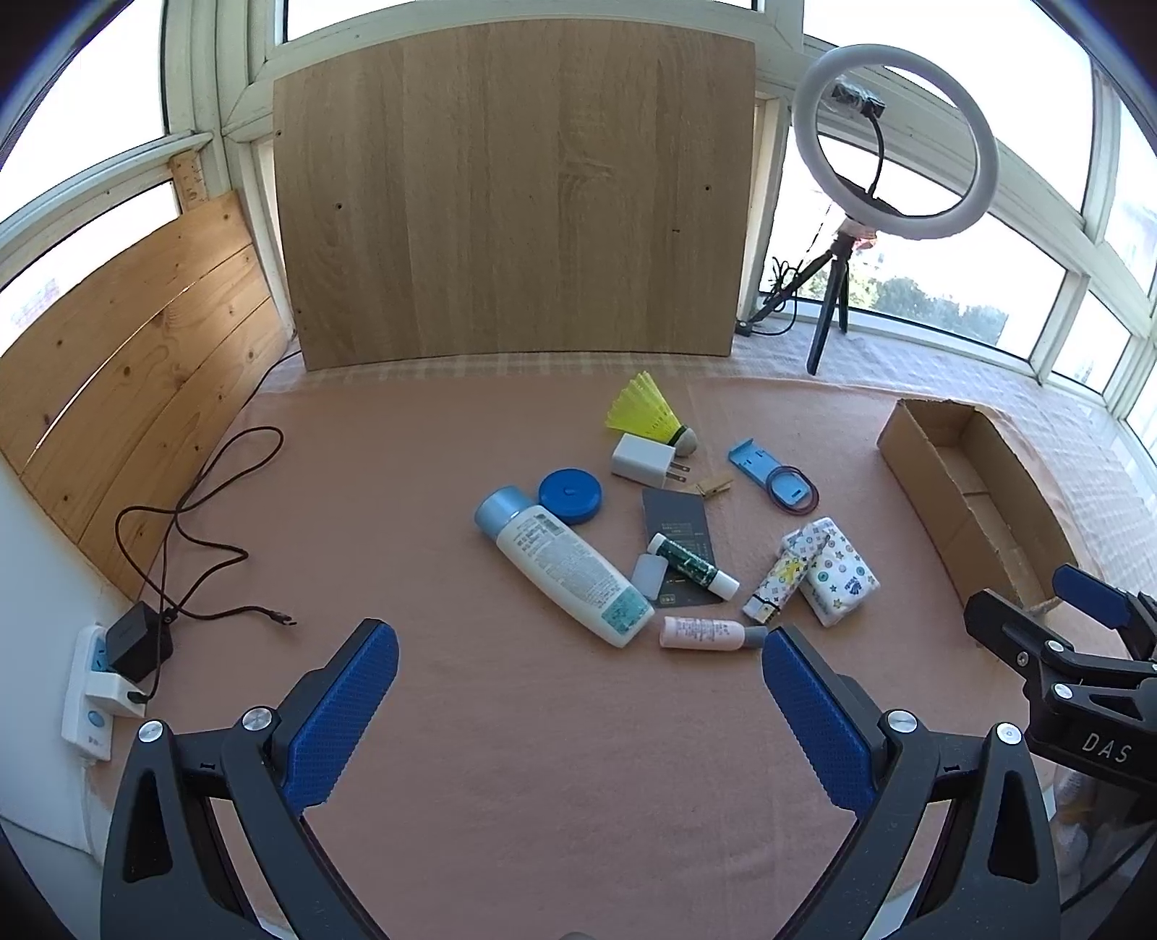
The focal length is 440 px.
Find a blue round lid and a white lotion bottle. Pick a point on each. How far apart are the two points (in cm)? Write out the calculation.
Blue round lid: pixel (572, 494), depth ≈ 34.5 cm
White lotion bottle: pixel (544, 549), depth ≈ 29.4 cm
Offset in the image plane ≈ 4.1 cm
Depth offset = 34.5 - 29.4 = 5.1 cm
Straight-line distance = √(offset in the image plane² + depth offset²) = √(4.1² + 5.1²) = 6.5 cm
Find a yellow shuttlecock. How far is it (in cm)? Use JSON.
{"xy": [641, 409], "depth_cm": 37.5}
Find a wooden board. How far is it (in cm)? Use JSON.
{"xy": [528, 184], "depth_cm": 38.2}
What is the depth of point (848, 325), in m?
0.600
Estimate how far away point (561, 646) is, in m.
0.276
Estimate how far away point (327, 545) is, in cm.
32.0
